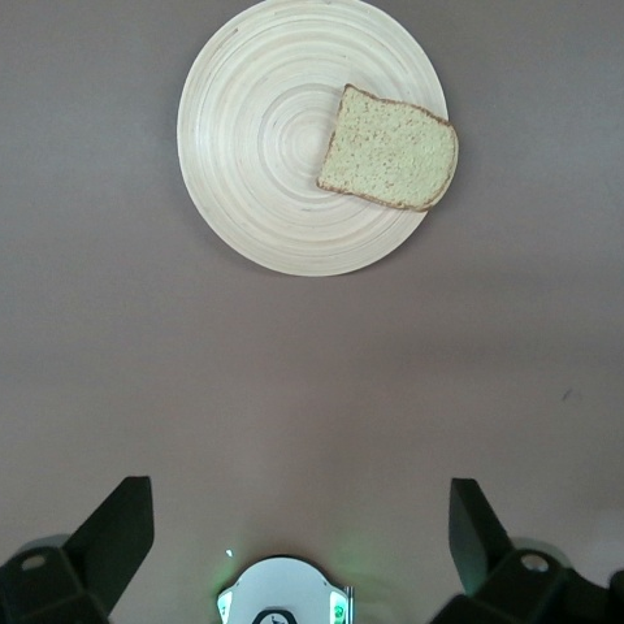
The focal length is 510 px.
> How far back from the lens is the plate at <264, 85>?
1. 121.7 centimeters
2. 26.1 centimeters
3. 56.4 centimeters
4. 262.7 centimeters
3
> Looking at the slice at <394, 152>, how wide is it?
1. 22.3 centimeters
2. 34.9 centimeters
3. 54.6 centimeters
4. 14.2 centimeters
4
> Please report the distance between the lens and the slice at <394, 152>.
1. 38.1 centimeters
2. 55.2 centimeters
2
